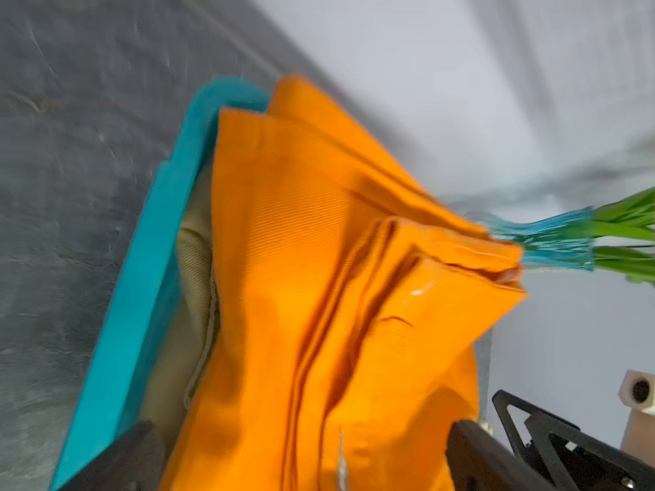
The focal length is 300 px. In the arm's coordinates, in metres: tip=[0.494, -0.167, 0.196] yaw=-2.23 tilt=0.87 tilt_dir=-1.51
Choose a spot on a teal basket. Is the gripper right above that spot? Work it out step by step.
Teal basket: pixel (144, 299)
Going straight down, the gripper lands at: (207, 385)
Offset right in the picture ≈ -0.027 m
Offset up in the picture ≈ 0.038 m
Picture right, in the arm's axes = (cos(yaw), sin(yaw)) = (cos(-2.23), sin(-2.23)) = (-0.612, -0.790)
Picture up, in the arm's axes = (-sin(yaw), cos(yaw)) = (0.790, -0.612)
Move = offset right × picture right + offset up × picture up = -0.027 × (-0.612, -0.790) + 0.038 × (0.790, -0.612) = (0.047, -0.002) m
New position = tip + move = (0.494, -0.167) + (0.047, -0.002) = (0.541, -0.169) m
Distance to move = √(0.047² + (-0.002)²) = 0.047 m
Lined up (within 0.02 m)? 0.047 ≥ 0.02, so no
